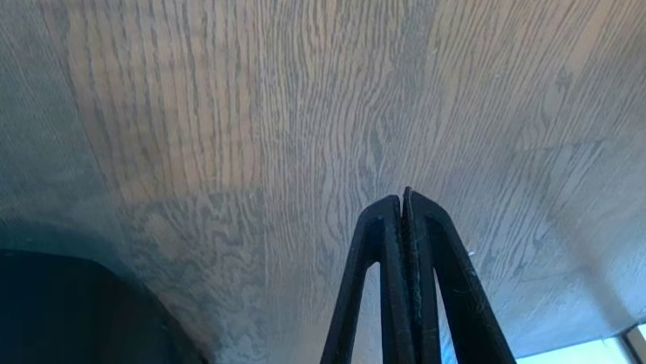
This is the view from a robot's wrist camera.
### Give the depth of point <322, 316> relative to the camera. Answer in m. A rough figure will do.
approx. 0.68 metres

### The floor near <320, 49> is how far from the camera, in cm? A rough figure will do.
approx. 39 centimetres

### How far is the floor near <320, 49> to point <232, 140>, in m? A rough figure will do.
approx. 0.10 metres

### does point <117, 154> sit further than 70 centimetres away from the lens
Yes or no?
no

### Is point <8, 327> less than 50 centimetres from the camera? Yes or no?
yes

